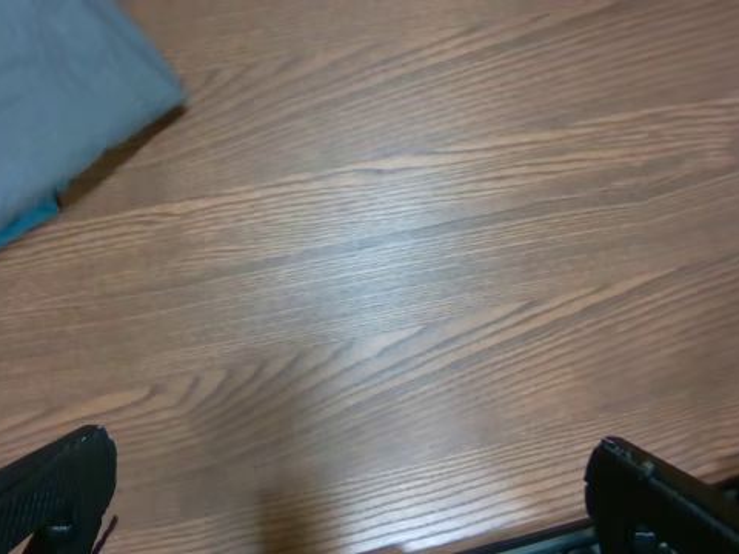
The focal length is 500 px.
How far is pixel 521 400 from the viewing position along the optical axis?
0.472 meters

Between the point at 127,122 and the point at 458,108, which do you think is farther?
the point at 458,108

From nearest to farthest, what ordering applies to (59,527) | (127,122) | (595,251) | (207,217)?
(59,527)
(127,122)
(207,217)
(595,251)

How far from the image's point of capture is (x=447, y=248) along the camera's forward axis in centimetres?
48.1

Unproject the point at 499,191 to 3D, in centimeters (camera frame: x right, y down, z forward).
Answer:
(12.7, -8.4, 49.3)

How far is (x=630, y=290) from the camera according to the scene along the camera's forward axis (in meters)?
0.495

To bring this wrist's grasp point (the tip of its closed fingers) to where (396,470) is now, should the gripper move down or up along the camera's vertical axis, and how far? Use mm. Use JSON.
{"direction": "down", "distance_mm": 141}

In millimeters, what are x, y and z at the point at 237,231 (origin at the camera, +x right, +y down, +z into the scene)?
(-123, -42, 463)

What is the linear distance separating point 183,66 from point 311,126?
0.137m

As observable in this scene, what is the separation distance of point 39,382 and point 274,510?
0.237m

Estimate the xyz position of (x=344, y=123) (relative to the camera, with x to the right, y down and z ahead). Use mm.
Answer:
(-25, -149, 486)

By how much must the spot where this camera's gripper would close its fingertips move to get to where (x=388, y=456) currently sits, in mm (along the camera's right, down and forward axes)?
(21, 129, 359)

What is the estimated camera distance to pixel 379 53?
0.498 metres

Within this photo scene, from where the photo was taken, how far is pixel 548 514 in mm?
462

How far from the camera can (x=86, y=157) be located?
1.320ft

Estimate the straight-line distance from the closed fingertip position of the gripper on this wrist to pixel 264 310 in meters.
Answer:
0.374

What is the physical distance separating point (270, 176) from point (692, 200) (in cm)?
42.3

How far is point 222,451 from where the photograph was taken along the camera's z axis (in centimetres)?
44.0

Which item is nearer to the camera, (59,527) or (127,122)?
(59,527)

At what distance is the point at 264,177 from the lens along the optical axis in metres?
0.472

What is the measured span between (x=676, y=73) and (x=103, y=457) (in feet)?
2.045

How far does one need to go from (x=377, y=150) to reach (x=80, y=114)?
25.9 cm

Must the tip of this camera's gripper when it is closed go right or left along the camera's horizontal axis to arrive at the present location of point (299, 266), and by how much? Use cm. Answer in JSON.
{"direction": "left", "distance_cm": 6.2}

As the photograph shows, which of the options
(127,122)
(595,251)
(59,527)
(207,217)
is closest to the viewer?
(59,527)

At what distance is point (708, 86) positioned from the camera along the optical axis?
0.529 meters

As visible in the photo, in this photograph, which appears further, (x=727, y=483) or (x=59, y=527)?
(x=727, y=483)

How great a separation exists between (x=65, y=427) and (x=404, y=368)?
30.5 centimetres
